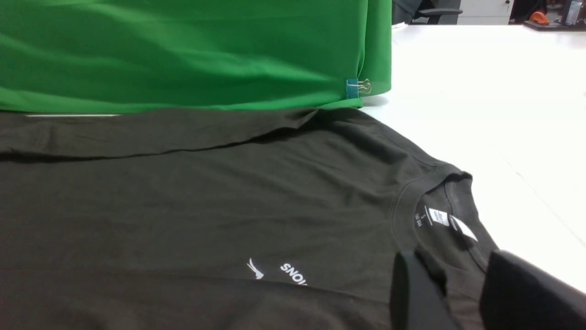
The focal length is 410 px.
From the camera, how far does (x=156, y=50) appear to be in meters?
0.602

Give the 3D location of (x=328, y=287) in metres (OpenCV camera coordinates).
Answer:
(0.028, 0.092, 0.327)

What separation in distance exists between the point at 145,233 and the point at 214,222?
0.063 metres

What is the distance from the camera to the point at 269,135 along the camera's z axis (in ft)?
1.854

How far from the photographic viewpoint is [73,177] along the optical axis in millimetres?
471

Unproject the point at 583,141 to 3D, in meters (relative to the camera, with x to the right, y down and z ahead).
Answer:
(0.382, -0.036, 0.545)

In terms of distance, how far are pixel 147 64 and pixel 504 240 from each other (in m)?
0.516

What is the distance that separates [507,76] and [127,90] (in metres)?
0.663

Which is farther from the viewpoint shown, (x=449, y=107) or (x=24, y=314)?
(x=449, y=107)

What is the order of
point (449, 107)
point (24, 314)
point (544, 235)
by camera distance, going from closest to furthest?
point (24, 314)
point (544, 235)
point (449, 107)

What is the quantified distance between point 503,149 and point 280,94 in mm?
324

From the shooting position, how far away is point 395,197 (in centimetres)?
43.1

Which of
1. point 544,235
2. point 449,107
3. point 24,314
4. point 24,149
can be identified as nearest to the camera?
point 24,314

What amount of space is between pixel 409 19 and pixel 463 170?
0.942 meters

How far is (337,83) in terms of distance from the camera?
25.38 inches

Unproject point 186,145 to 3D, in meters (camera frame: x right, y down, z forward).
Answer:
(-0.137, -0.031, 0.538)

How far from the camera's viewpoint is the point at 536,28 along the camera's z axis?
1.094 meters

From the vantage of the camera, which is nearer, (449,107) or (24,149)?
(24,149)

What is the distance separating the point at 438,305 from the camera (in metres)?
0.089

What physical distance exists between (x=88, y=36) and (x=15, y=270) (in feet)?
1.205

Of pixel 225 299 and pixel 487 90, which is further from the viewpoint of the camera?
pixel 487 90

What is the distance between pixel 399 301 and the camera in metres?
0.108

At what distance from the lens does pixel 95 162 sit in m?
0.503
